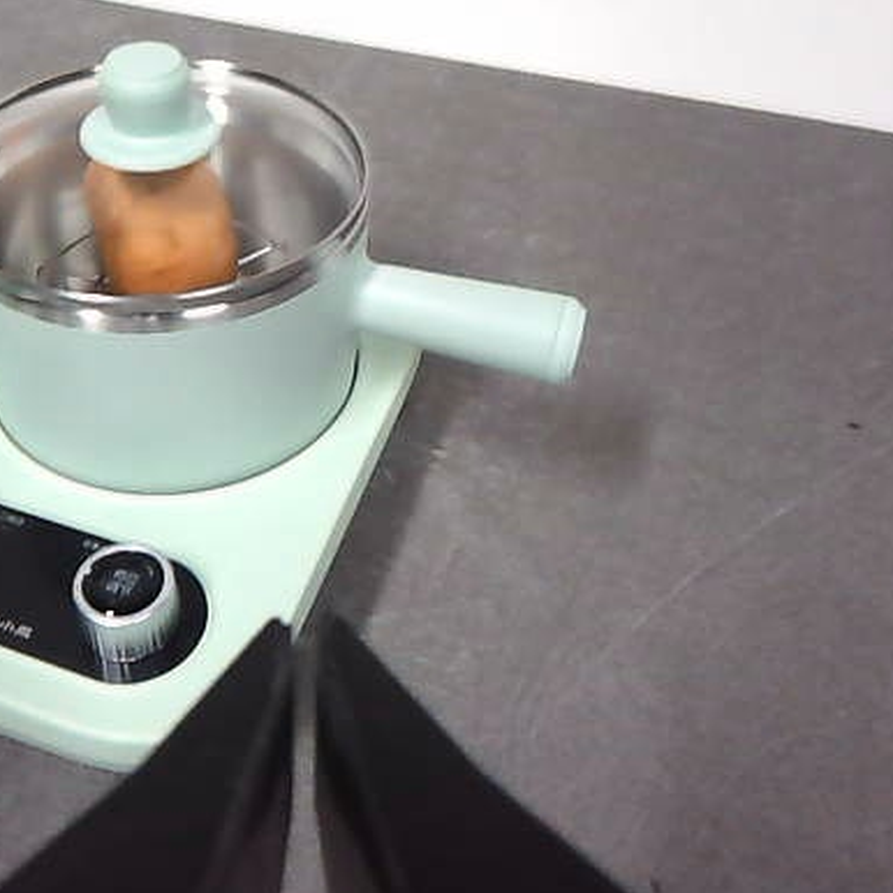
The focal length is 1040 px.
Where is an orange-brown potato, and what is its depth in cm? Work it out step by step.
Location: (165, 225)
Endpoints: (94, 228), (233, 225)
Size in pixels = √((233 − 94)² + (228 − 225)²) = 139 px
Real size ≈ 5.1 cm
Distance = focal length × real size / size in pixels = 1040 × 5.1 / 139 = 38.2 cm
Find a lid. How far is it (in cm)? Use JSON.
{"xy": [288, 160], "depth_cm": 41.5}
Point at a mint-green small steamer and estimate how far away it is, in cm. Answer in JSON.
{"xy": [183, 392], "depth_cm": 35.2}
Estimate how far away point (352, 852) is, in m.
0.094
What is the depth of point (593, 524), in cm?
44.8
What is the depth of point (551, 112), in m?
0.697
